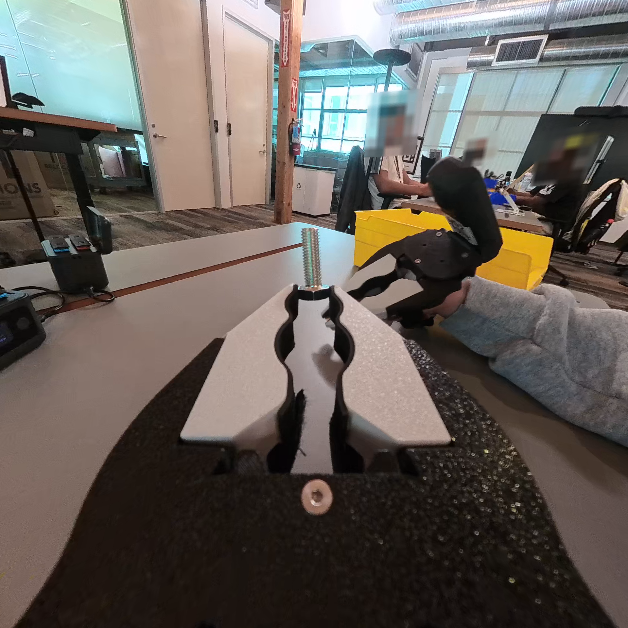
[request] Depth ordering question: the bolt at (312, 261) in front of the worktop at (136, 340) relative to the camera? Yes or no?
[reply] Yes
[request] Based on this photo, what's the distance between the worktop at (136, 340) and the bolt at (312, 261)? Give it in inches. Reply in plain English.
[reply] The bolt at (312, 261) lies at a distance from the worktop at (136, 340) of about 8.9 inches.
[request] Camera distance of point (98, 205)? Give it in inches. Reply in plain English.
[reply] The photo places point (98, 205) at a depth of 135.4 inches.
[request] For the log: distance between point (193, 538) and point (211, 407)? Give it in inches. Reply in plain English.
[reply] A straight line from point (193, 538) to point (211, 407) would be 1.2 inches long.
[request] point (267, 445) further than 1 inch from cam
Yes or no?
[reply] Yes
